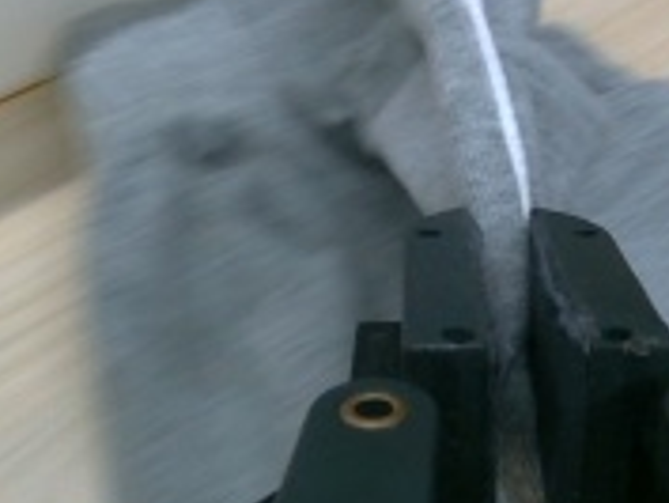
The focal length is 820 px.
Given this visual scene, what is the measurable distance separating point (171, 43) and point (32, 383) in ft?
0.33

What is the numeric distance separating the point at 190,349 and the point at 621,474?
0.14 metres

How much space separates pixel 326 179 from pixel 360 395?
15.4cm

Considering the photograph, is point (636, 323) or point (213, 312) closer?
point (636, 323)

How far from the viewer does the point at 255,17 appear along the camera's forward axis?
0.800ft

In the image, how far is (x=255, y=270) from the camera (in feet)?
0.69

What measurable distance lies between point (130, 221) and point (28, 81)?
5.8cm

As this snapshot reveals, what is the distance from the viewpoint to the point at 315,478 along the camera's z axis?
0.06 m

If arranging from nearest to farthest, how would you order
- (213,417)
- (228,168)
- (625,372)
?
1. (625,372)
2. (213,417)
3. (228,168)

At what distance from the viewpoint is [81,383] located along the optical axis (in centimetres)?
20.0

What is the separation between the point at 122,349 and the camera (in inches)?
7.84

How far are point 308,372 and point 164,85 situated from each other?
0.308 feet

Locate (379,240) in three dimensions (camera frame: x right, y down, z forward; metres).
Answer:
(0.012, -0.003, 0.213)

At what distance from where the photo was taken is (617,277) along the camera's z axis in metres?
0.09

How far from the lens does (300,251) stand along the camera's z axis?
0.21m

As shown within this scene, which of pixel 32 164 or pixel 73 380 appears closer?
pixel 73 380

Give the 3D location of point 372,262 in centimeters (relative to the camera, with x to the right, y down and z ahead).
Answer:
(1.0, 0.3, 21.0)

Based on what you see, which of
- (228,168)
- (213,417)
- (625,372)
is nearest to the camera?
(625,372)

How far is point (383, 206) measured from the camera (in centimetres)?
21.7

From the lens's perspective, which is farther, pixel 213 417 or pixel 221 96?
pixel 221 96

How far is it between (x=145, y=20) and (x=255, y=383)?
116 millimetres

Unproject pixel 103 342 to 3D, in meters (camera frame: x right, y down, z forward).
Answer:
(-0.053, 0.021, 0.201)

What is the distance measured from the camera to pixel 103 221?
0.706 ft
